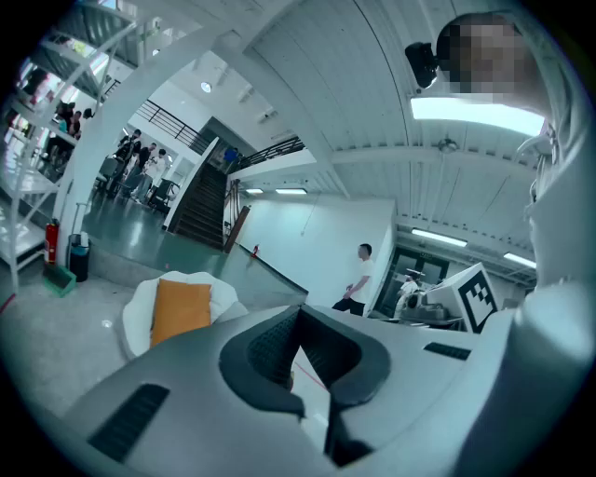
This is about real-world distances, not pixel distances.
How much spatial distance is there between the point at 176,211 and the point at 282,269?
2.802 metres

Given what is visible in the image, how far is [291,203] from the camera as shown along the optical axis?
436.8 cm

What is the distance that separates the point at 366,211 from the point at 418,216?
125.0 cm

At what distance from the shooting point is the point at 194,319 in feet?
2.255

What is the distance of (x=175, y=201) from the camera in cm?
225.9

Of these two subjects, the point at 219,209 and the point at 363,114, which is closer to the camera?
the point at 363,114

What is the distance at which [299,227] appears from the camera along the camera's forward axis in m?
3.807

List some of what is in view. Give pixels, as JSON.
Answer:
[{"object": "ceiling strips", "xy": [475, 111]}]

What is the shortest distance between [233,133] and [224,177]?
2.505m

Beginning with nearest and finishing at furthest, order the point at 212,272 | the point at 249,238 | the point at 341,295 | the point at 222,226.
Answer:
the point at 212,272 < the point at 341,295 < the point at 222,226 < the point at 249,238

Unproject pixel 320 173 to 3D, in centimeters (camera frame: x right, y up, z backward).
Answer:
(53.0, 144.9, -299.0)

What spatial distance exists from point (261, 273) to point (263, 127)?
744.0cm

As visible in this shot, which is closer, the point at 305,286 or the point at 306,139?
the point at 306,139

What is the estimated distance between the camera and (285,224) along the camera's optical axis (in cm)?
421.2

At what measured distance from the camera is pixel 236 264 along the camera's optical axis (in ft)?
8.995

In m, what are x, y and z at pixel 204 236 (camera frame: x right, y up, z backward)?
(-2.251, 0.040, -3.052)

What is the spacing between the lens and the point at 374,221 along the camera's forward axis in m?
2.611

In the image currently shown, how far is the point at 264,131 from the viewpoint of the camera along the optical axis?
6.368m
